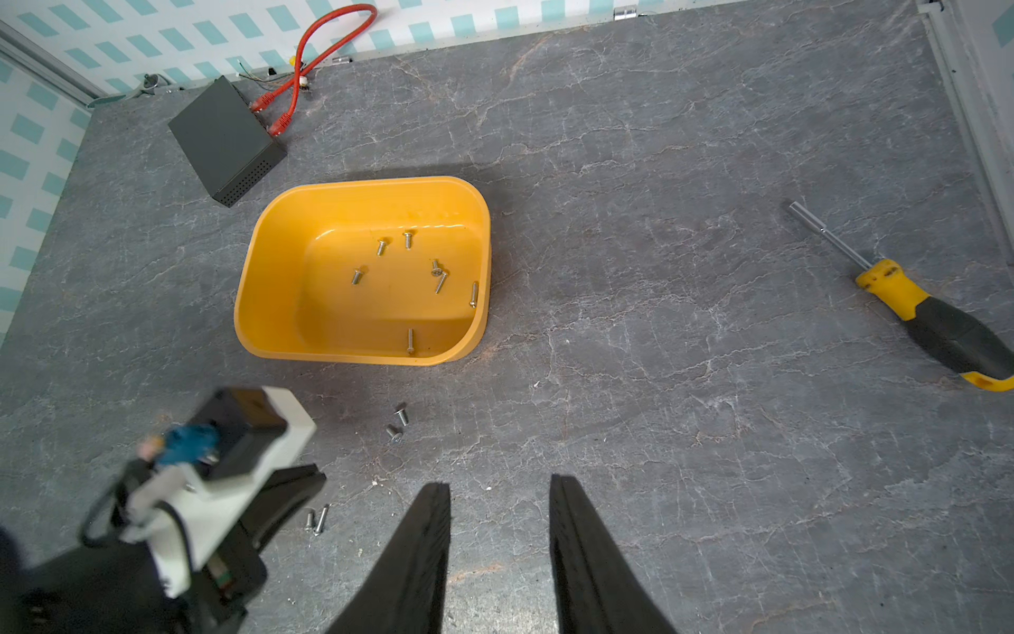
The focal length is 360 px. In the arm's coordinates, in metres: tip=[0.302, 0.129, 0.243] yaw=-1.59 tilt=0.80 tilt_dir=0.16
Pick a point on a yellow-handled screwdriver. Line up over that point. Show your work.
Yellow-handled screwdriver: pixel (885, 278)
Spot straight below the gripper: (549, 458)
Error right in the image ~ 0.270 m
Error up in the image ~ 0.129 m
Image right, in the arm's axes = (cos(yaw), sin(yaw)) = (cos(-1.59), sin(-1.59)) = (-0.019, -1.000)
Image up, in the arm's axes = (-sin(yaw), cos(yaw)) = (1.000, -0.019)
Move = error right * image right + error up * image up = 0.270 * (-0.019, -1.000) + 0.129 * (1.000, -0.019) = (0.124, -0.272) m
Target = tip + move = (0.302, 0.129) + (0.124, -0.272) = (0.426, -0.143) m
Distance to move = sqrt(0.124**2 + (-0.272)**2) = 0.299 m
Lined up to begin with (within 0.02 m)? 0.299 >= 0.02, so no
